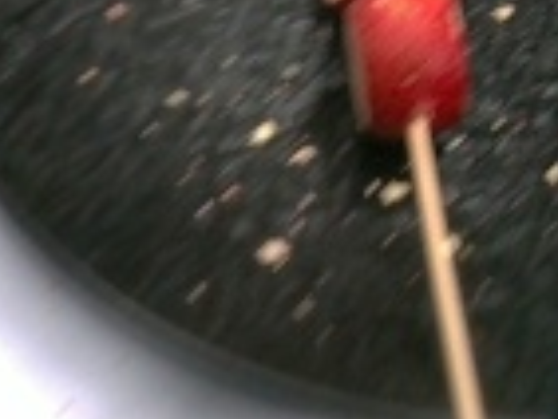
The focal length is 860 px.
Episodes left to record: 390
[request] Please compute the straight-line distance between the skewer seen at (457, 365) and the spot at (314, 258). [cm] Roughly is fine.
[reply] That's roughly 3 centimetres.
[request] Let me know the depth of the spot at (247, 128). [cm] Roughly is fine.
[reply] That's 19 centimetres.
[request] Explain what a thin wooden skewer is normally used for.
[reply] It is normally used for holding pieces of food together for cooking or serving.
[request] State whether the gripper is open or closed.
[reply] No gripper can be seen in the photo, so it isn't possible to tell whether it is open or closed.
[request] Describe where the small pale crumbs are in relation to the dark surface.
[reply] The small pale crumbs are scattered on the dark surface.
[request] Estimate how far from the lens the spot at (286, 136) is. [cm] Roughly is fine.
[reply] I'd estimate 19 centimetres.
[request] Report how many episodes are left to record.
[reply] 390 episodes
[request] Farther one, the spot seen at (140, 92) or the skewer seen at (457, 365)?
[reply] The spot seen at (140, 92), I'd say.
